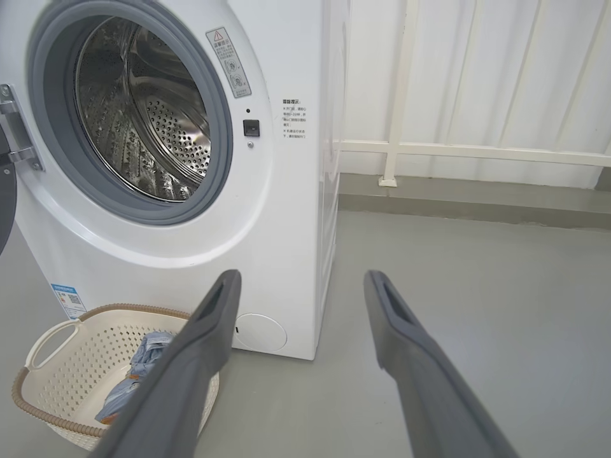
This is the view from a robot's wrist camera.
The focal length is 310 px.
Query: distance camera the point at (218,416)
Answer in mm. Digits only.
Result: 535
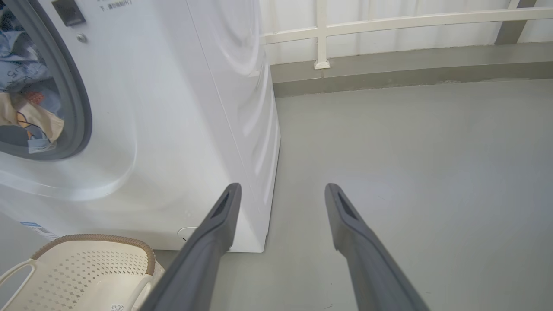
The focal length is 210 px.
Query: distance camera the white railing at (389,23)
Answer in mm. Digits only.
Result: 838
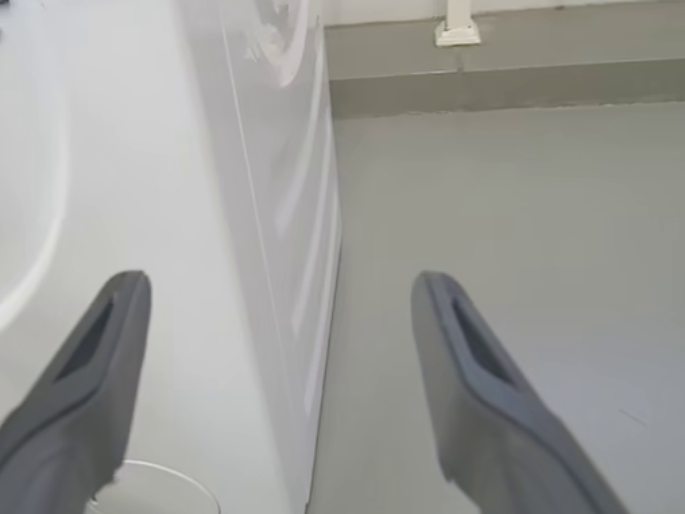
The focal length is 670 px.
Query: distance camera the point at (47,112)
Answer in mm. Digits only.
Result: 304
